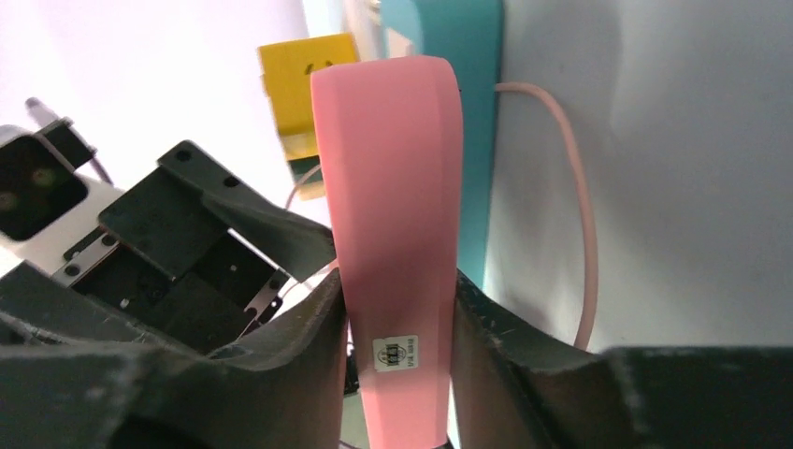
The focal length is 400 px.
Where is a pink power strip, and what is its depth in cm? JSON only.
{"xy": [386, 102], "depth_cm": 8.7}
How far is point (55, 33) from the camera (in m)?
0.705
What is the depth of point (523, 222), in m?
0.167
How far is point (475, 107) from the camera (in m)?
0.160
